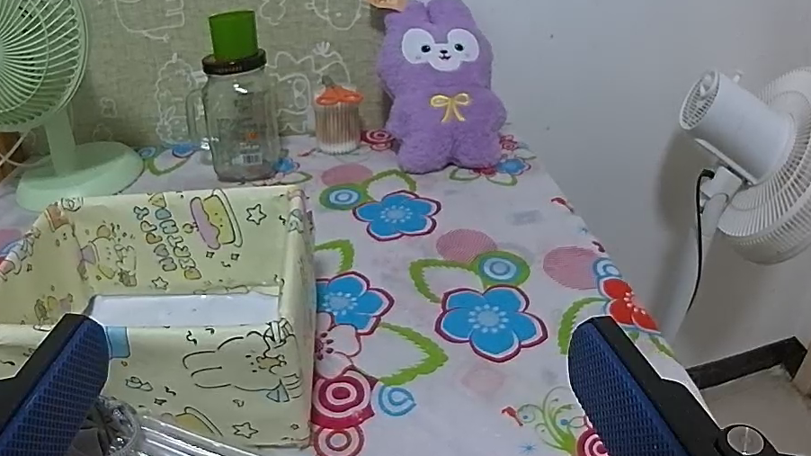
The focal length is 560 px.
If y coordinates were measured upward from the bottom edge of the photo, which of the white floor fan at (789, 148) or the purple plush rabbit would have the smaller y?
The white floor fan
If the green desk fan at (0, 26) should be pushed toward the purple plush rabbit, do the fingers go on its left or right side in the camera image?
Left
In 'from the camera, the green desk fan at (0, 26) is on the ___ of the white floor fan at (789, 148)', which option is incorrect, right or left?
Right
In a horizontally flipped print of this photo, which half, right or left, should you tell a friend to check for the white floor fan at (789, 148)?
Left
